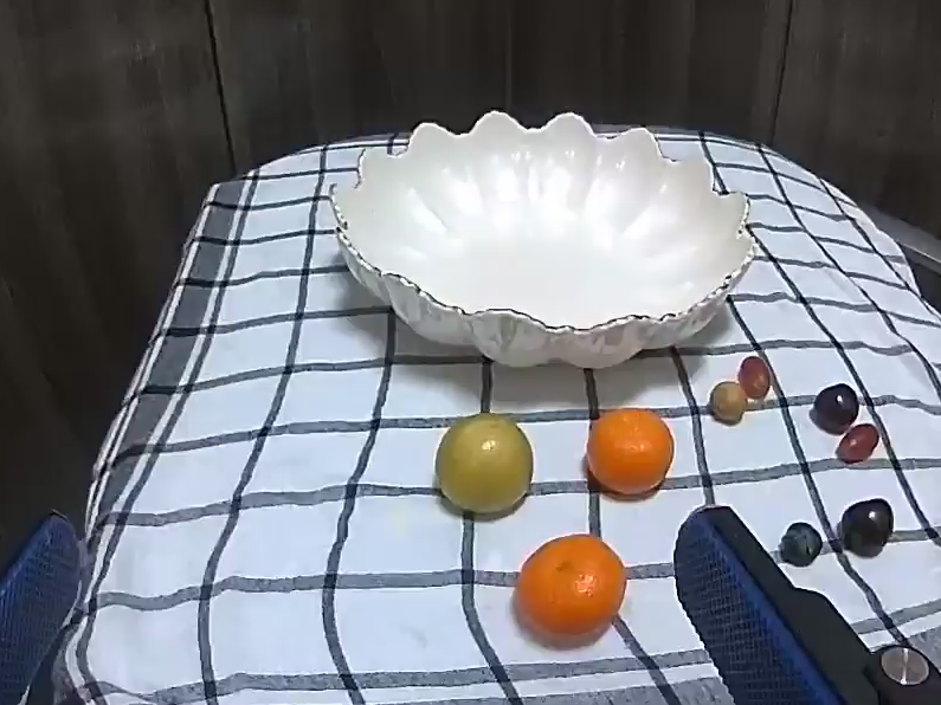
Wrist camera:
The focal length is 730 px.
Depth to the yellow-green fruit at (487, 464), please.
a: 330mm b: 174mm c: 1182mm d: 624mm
a
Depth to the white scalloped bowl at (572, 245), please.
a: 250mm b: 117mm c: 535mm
c
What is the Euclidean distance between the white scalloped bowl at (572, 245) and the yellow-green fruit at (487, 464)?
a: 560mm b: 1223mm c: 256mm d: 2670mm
c
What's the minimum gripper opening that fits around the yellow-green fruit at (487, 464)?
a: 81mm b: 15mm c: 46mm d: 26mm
c
